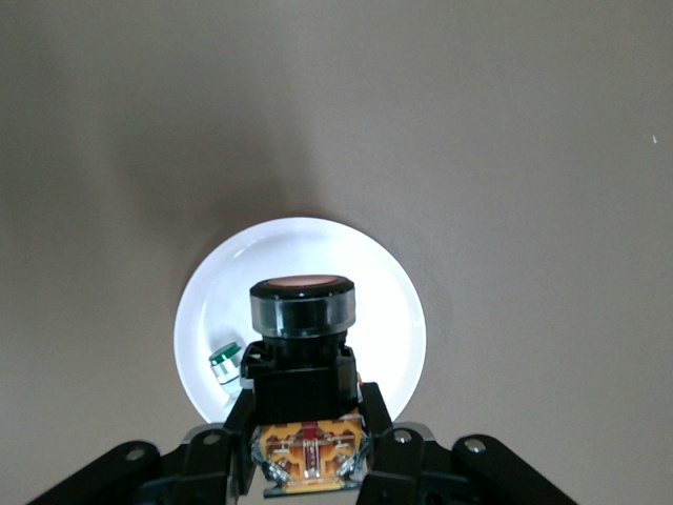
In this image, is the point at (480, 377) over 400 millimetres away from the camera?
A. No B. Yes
A.
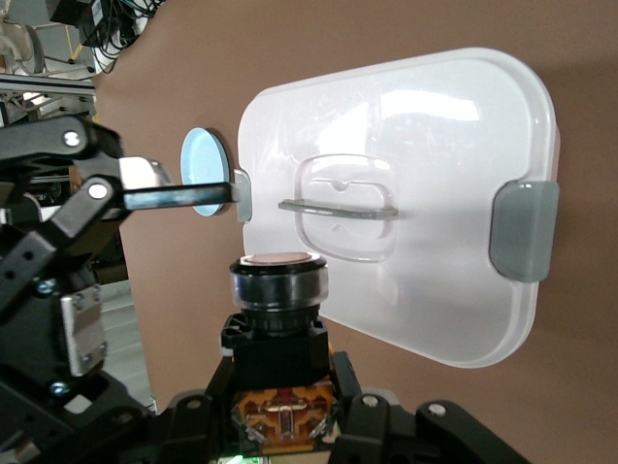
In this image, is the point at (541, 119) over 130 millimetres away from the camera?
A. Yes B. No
A.
